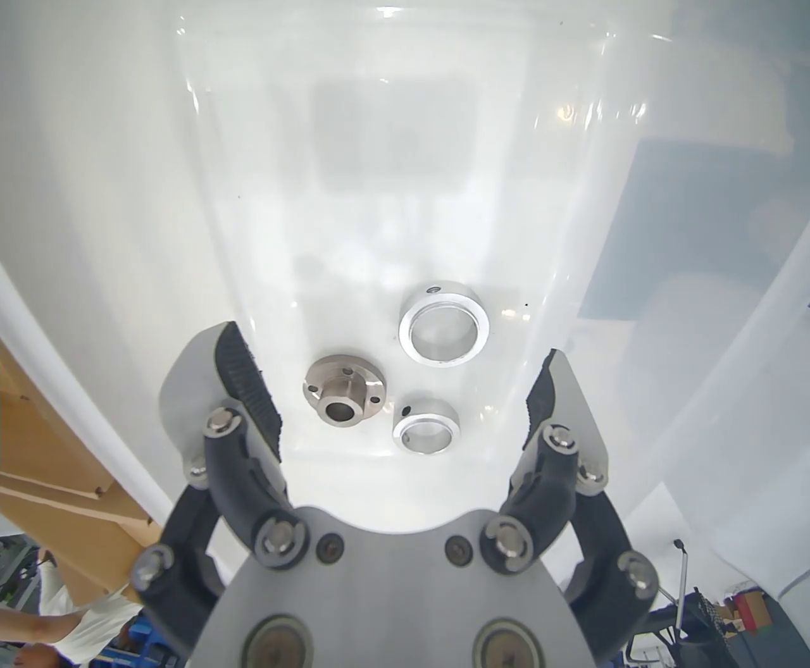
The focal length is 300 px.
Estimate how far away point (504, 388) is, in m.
0.20
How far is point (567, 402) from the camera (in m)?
0.10
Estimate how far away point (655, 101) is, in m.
0.11
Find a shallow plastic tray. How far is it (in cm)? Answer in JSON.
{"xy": [598, 190], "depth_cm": 13.3}
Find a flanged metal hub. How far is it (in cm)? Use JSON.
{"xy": [343, 393], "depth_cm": 18.3}
